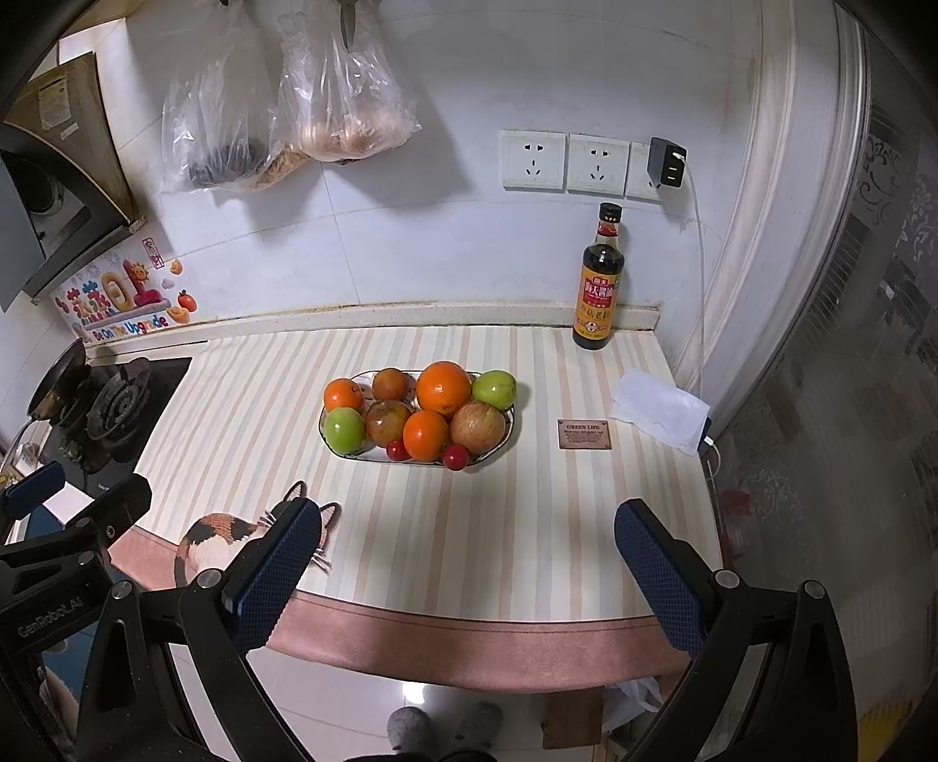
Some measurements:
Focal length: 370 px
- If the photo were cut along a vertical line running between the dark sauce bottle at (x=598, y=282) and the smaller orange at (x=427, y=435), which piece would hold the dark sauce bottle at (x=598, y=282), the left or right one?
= right
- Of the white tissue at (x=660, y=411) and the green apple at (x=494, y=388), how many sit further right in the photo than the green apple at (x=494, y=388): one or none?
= one
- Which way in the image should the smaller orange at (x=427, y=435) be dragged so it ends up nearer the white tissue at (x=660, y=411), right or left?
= right
